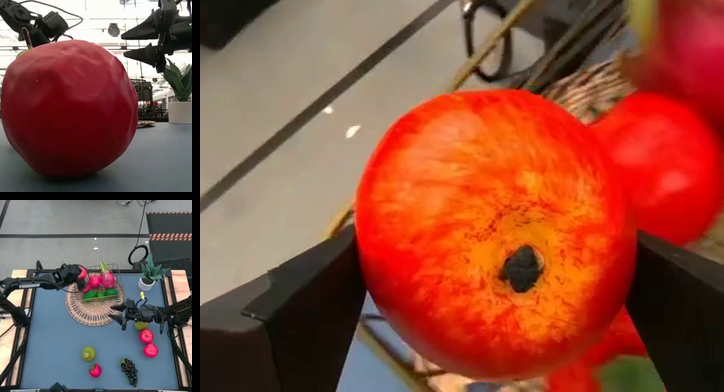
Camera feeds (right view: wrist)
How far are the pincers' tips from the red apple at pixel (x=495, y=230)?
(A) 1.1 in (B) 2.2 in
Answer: (A) 1.1 in
